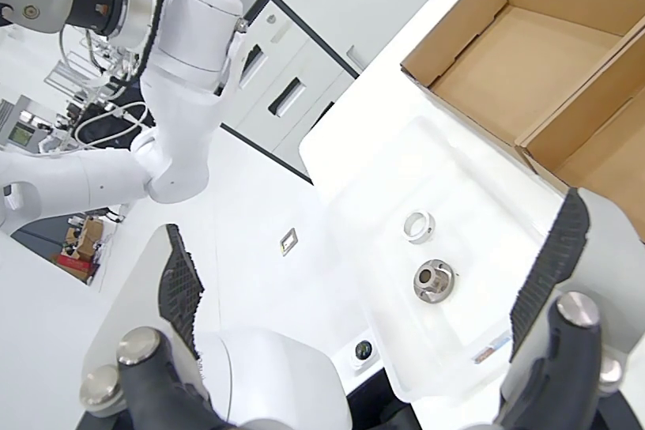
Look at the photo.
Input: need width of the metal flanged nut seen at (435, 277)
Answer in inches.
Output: 2.0 inches.
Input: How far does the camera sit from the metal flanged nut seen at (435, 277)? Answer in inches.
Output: 18.2 inches.
